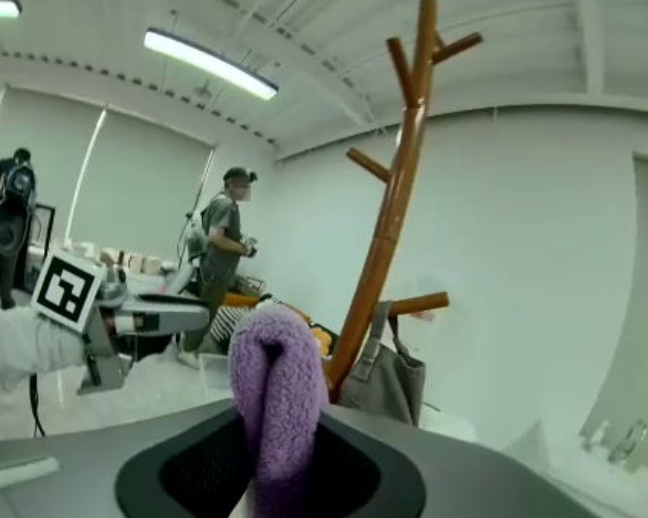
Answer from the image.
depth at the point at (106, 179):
2.2 metres.
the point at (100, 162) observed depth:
2.2 metres.
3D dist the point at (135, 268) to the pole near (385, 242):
3.4 metres.
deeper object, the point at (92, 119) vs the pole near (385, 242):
The point at (92, 119).
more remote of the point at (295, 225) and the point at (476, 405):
The point at (295, 225).
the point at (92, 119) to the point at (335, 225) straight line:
3.5 metres.
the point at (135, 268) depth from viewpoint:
2.5 metres.
